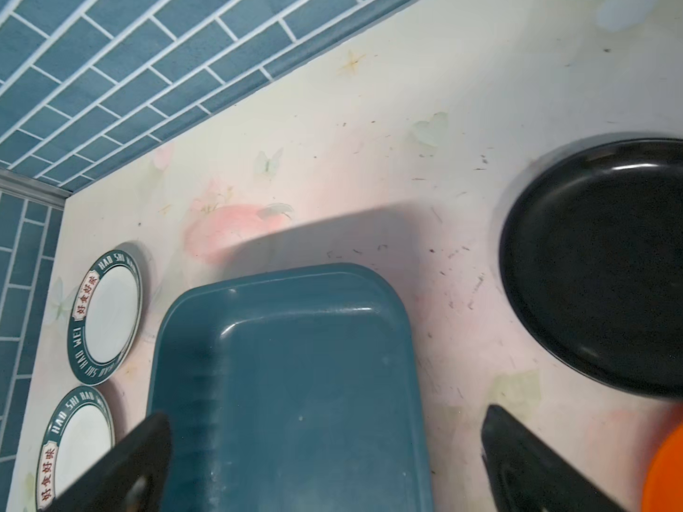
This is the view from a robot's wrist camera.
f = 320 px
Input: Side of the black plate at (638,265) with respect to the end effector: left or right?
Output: right
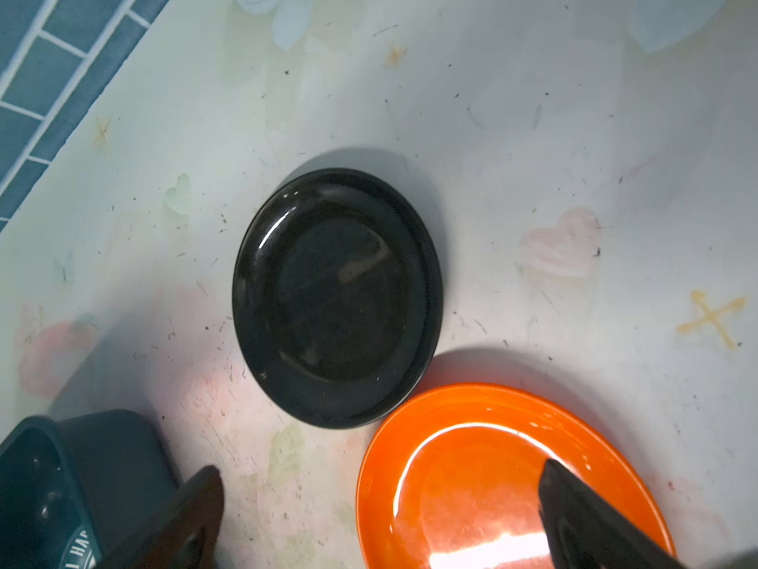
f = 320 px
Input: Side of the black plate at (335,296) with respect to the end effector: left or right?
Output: left
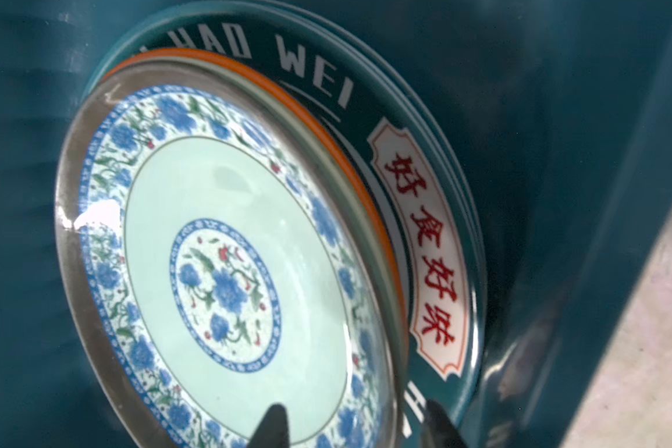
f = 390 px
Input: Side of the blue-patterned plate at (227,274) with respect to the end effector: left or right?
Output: left
